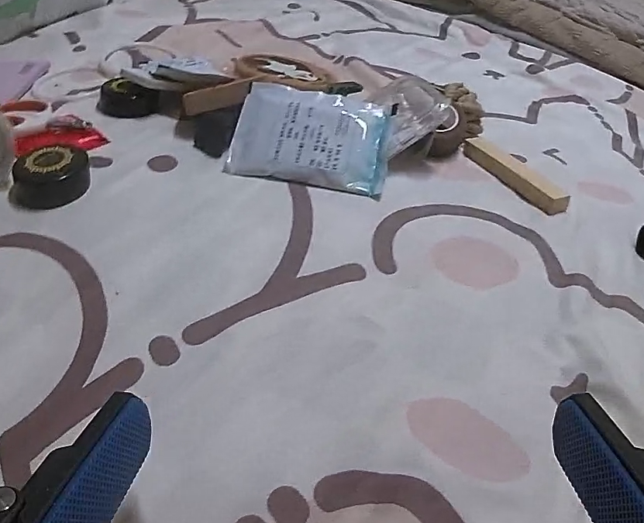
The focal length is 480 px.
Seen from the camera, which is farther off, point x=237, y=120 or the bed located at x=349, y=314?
Point x=237, y=120
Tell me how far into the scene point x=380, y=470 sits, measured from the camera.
5.7 inches
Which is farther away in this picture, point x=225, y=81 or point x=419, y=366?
Point x=225, y=81
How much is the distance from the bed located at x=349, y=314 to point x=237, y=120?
6.6 inches
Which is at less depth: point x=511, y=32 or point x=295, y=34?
Point x=295, y=34
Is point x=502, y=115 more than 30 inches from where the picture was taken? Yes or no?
No
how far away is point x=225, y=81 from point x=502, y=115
9.9 inches
